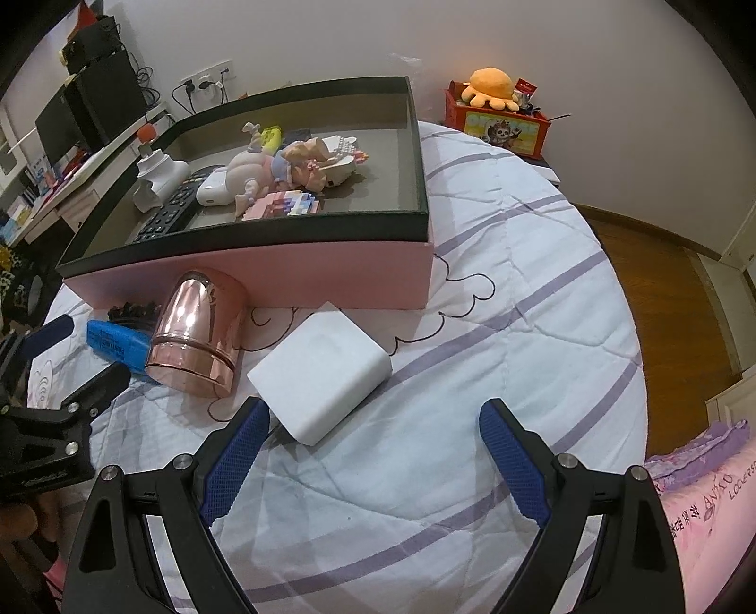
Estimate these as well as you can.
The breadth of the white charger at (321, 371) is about 4.8 cm.
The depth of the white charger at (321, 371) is 11.1 cm.
